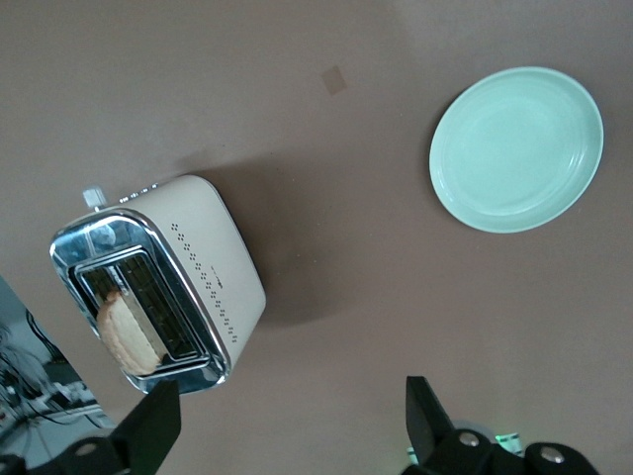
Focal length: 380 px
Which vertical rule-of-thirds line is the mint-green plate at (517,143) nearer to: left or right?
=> Right.
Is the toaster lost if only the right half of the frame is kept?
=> Yes.
